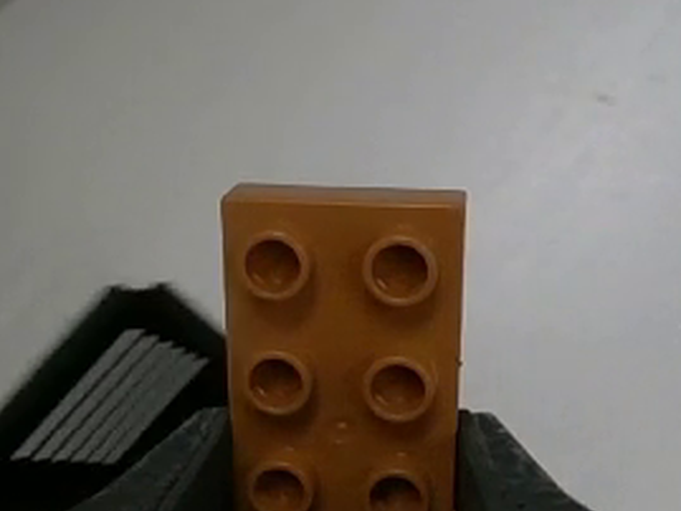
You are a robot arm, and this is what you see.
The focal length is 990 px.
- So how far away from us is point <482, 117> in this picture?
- 14.8 inches
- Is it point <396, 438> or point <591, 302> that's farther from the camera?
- point <591, 302>
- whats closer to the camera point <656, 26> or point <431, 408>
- point <431, 408>
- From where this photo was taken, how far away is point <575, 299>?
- 13.9 inches
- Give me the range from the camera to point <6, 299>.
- 15.4 inches
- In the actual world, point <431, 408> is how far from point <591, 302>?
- 9.3 inches
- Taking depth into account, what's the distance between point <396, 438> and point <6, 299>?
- 11.6 inches
